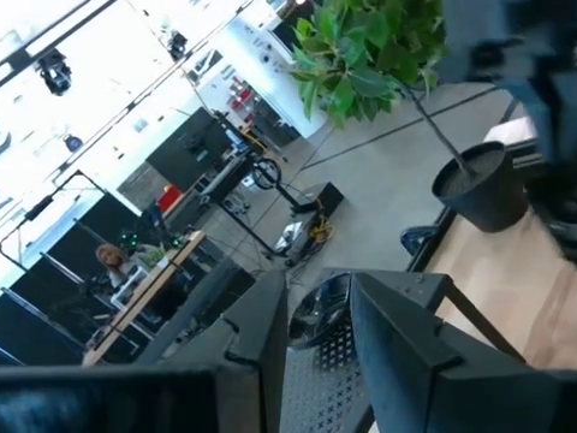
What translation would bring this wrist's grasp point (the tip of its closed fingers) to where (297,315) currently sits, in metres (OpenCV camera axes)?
(0.001, 0.098, 0.352)

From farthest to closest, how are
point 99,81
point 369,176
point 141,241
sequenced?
point 99,81, point 369,176, point 141,241

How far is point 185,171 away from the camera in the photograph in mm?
3303

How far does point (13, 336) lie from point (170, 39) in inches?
135.67

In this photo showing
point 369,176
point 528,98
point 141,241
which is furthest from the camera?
point 369,176

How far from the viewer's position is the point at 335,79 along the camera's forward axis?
0.445 metres

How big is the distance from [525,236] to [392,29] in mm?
340

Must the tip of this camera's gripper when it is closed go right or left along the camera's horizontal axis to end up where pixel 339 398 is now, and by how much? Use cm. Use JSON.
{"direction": "right", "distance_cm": 3.7}

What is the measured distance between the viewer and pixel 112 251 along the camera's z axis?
127.92 inches

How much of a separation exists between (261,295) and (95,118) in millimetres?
4526

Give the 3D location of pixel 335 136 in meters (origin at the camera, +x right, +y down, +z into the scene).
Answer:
(0.623, -1.049, 5.126)

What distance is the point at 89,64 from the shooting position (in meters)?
3.922

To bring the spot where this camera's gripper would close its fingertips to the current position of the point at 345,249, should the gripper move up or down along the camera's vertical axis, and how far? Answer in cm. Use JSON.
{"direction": "down", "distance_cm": 22.9}

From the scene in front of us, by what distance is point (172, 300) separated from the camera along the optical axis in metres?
3.032

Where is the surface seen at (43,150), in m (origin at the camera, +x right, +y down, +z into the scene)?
(-2.402, -0.644, 3.780)

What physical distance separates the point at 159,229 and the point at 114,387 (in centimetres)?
346.2

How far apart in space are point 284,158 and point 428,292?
4866 mm

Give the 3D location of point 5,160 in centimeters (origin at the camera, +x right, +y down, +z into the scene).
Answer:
(-266.2, -52.6, 361.0)

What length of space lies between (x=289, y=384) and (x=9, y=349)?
413.5 cm

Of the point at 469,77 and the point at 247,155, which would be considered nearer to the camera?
the point at 469,77

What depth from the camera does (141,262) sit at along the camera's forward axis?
3.034 m

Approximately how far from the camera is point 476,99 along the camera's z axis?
3.106 m

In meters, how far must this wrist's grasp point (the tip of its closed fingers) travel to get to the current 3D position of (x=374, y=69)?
0.367

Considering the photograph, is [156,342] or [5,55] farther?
[156,342]

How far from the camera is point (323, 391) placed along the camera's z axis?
0.375m

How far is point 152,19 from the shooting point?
4.280 m

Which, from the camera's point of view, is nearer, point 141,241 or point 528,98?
point 528,98
